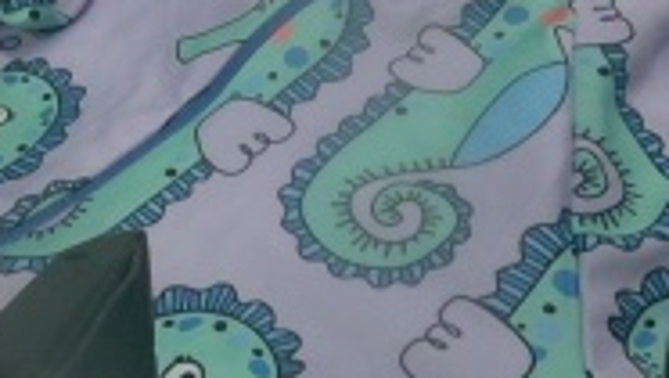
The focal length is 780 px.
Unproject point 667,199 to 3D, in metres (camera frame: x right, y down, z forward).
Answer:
(0.074, 0.003, 0.173)

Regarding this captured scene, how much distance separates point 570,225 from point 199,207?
0.08m

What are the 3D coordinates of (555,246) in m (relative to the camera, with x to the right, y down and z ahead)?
(0.047, 0.012, 0.165)

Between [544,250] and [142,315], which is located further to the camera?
[544,250]

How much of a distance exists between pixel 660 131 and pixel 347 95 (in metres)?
0.08

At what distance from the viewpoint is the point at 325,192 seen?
18.4 cm

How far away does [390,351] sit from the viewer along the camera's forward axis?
0.15 m

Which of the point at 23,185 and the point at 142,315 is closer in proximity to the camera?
the point at 142,315

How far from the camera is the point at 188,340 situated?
0.524ft

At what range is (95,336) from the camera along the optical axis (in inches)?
3.11

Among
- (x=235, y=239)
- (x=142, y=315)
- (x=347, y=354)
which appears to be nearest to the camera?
(x=142, y=315)

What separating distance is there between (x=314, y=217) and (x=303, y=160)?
0.057ft

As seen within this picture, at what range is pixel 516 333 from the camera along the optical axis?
15.2 centimetres

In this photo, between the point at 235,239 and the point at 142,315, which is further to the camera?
the point at 235,239

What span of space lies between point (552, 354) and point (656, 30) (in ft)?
0.32

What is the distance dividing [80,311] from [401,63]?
143 mm

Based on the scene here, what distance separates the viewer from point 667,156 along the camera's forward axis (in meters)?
0.18

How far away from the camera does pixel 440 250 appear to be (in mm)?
169

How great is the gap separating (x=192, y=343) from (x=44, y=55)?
0.355ft

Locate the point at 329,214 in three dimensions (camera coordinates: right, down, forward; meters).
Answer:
(-0.001, 0.006, 0.180)

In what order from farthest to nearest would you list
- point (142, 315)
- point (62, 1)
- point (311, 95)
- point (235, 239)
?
point (62, 1) → point (311, 95) → point (235, 239) → point (142, 315)

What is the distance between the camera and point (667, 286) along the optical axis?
6.40 inches

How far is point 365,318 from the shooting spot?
15.9cm
